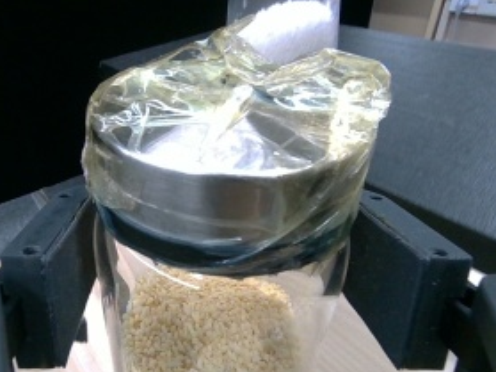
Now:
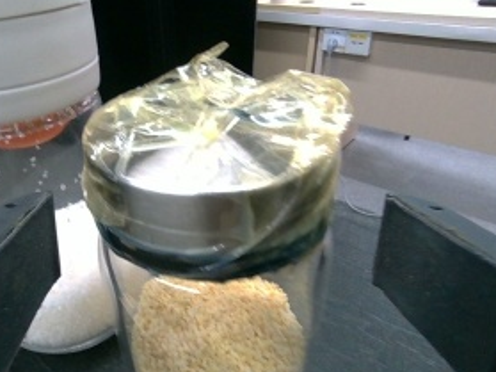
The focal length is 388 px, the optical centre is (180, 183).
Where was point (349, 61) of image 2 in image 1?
[480, 23]
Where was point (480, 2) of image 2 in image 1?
out of view
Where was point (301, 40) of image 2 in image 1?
[426, 0]
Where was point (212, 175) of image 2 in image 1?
moved
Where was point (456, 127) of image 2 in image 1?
out of view
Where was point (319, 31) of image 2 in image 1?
out of view
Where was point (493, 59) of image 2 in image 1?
out of view
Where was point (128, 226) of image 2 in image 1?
on the gripper
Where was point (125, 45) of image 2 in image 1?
out of view
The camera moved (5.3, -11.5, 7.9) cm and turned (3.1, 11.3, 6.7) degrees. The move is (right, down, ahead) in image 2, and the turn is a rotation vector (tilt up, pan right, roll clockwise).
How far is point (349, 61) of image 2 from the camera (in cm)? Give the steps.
Same point in image 1: (480, 23)
Lens distortion: small
Corrected for the turn = (480, 23) rotated by (-3.1, -11.3, -6.7) degrees = (352, 38)
Shift in y = 38 − 61 = -23 px
Pixels from centre = 38 − 183 = -145 px
Depth = (focal length × move down − pixels from centre × move ahead) ÷ shift = (388 × (-11.5) − (-145) × 7.9) ÷ (-23) = (-4462 − (-1145.5)) ÷ (-23) = -3316.5 ÷ (-23) = 144.2 cm
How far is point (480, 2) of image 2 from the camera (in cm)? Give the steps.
Same point in image 1: out of view, so can't triangulate
Depth ≈ 127.4 cm
